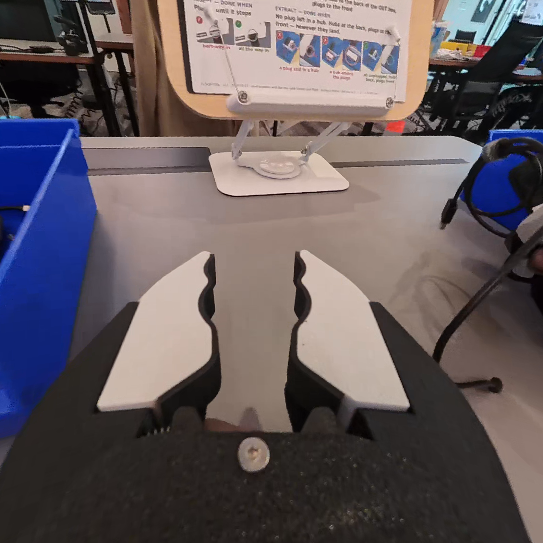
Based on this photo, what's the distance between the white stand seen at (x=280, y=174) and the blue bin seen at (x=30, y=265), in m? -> A straight line from the white stand seen at (x=280, y=174) to the blue bin seen at (x=30, y=265) would be 0.378 meters long.
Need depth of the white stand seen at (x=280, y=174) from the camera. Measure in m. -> The estimated depth of the white stand seen at (x=280, y=174) from the camera is 0.448 meters.
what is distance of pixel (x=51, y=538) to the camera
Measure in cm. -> From the viewpoint of this photo, pixel (x=51, y=538) is 3.7 centimeters away.
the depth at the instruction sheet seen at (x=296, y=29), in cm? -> The estimated depth of the instruction sheet seen at (x=296, y=29) from the camera is 30.1 centimeters.
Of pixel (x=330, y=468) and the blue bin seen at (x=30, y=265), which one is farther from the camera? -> As for the blue bin seen at (x=30, y=265) and pixel (x=330, y=468), the farther away is the blue bin seen at (x=30, y=265).
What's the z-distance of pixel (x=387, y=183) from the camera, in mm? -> The distance between the lens and pixel (x=387, y=183) is 485 millimeters.
